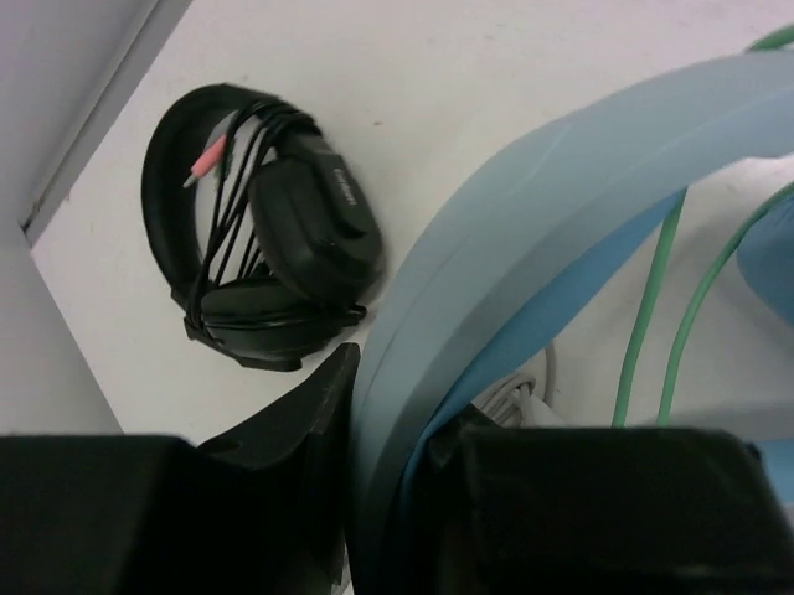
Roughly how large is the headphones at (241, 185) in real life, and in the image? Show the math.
Actual size: about 17.2 cm
Edges: (200, 88), (313, 352)
Size in pixels = sqrt((313 - 200)^2 + (352 - 88)^2) = 287 px
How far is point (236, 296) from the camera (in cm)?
26.2
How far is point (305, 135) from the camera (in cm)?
26.2
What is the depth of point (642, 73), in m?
0.217
